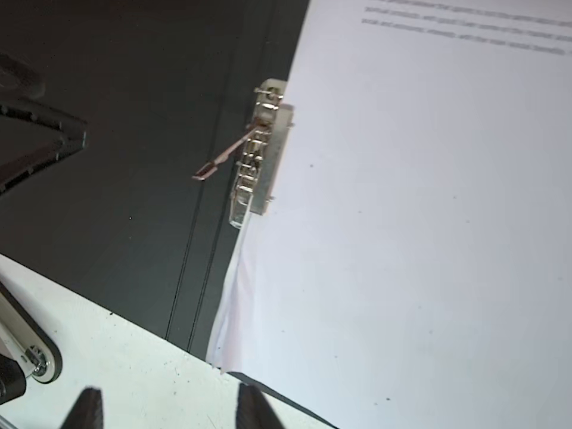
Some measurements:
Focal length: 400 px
Q: please estimate depth for the surface at 404,286
A: Seen from the camera, the surface at 404,286 lies at a depth of 11.2 inches.
Q: How much distance lies between the surface at 106,341 and the surface at 73,332, point to point?
A: The straight-line distance between the surface at 106,341 and the surface at 73,332 is 1.4 inches.
Q: Which one is farther, camera-wise: the surface at 289,337 or the surface at 559,9?
A: Of the surface at 289,337 and the surface at 559,9, the more remote from the camera is the surface at 289,337.
Q: camera to the surface at 226,313 distance pls
A: The depth of the surface at 226,313 is 12.1 inches.
Q: What's the camera's distance to the surface at 262,314?
A: From the lens, the surface at 262,314 is about 11.9 inches away.
Q: What's the depth of the surface at 106,341 in this frame?
A: The z-distance from the camera to the surface at 106,341 is 13.1 inches.
Q: How far off is the surface at 73,332 from whoever took this picture?
A: In this image, the depth of the surface at 73,332 is roughly 13.3 inches.
